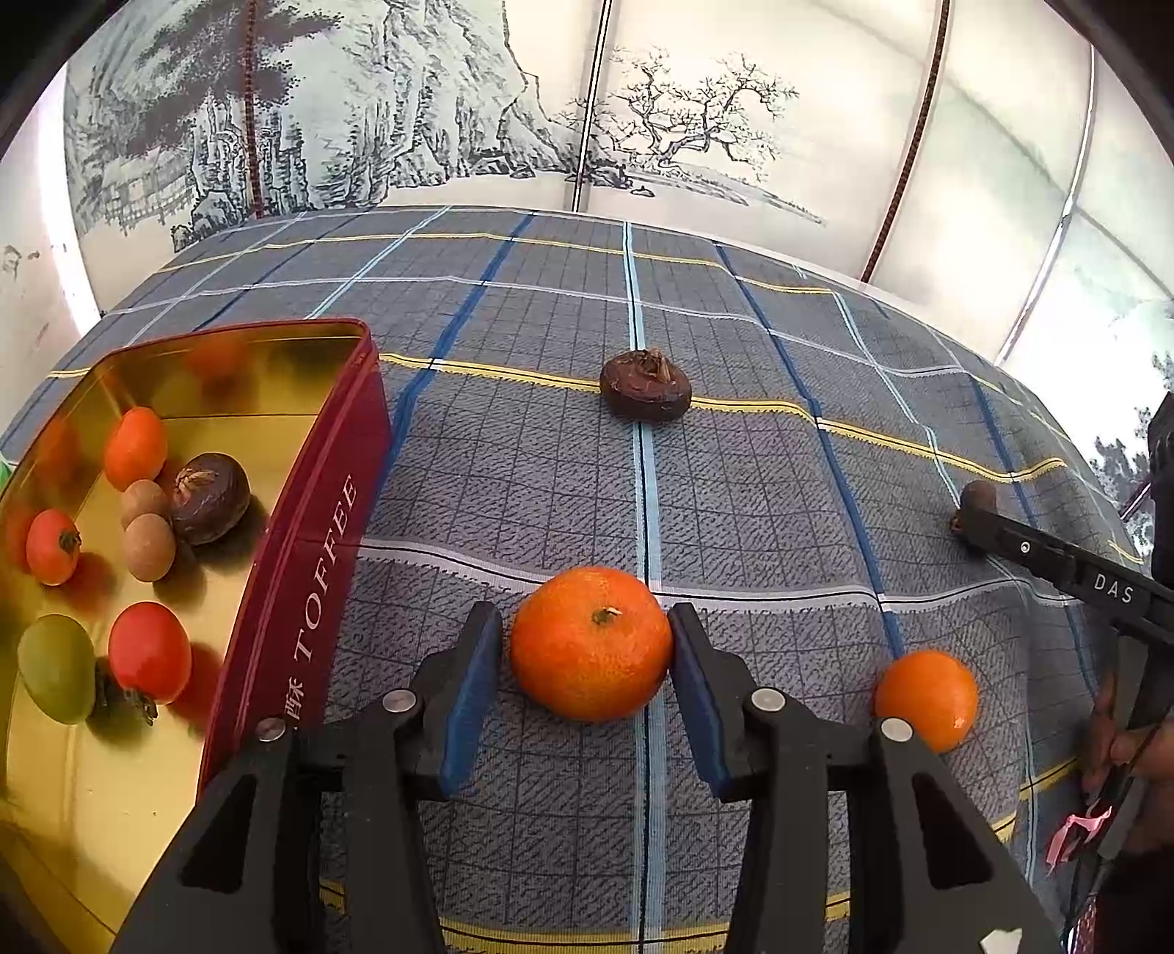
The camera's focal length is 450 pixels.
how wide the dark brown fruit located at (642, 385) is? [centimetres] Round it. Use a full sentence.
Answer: The width of the dark brown fruit located at (642, 385) is 4 cm.
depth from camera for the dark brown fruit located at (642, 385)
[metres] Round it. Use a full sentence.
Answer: In camera coordinates, the dark brown fruit located at (642, 385) has a depth of 0.19 m.
